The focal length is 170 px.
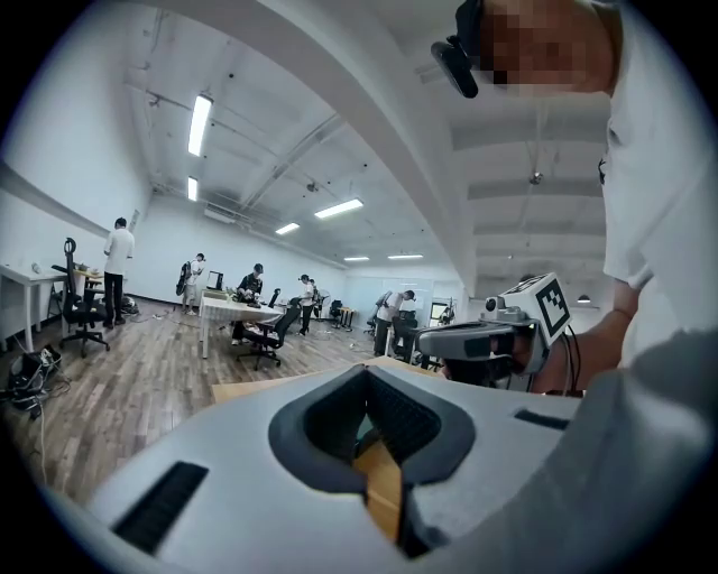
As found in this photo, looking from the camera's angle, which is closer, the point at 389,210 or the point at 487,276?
the point at 389,210

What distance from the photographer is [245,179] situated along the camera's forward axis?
10.045ft

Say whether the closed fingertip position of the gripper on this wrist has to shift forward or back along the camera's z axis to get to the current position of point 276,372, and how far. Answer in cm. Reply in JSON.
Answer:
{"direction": "forward", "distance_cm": 184.4}

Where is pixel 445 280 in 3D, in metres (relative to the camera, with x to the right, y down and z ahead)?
(2.889, -0.084, 5.372)

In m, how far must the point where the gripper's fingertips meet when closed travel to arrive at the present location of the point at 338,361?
3.067

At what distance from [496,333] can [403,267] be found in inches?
231.36

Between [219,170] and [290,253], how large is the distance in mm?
3615

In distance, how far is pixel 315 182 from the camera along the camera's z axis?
2.487 meters

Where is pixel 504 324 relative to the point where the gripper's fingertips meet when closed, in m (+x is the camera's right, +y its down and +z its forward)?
(0.163, -0.004, 0.052)

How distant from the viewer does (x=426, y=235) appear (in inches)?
200.86

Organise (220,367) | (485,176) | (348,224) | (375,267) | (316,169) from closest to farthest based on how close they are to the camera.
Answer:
(220,367), (485,176), (316,169), (348,224), (375,267)

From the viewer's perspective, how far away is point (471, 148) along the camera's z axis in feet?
5.689

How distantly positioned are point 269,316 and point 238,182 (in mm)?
3354

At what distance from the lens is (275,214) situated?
4925 mm

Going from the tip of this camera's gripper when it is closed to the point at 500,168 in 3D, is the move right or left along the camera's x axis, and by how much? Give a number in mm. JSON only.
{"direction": "right", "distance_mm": 2413}

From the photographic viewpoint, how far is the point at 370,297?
593.6 cm

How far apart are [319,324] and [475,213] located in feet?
18.914

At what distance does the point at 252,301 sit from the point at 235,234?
3222 millimetres

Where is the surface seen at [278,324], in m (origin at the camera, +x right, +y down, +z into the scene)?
(-1.253, 0.633, 2.396)

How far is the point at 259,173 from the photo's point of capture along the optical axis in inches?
113.13

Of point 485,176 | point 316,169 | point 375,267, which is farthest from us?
point 375,267

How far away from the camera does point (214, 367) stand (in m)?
1.577

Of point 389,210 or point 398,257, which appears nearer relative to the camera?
point 389,210

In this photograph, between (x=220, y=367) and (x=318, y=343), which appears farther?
(x=318, y=343)

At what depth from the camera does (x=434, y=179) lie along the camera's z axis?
1.279 metres

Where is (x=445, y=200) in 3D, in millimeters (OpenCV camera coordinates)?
(919, -901, 1603)

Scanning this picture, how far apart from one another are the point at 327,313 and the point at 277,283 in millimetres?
2089
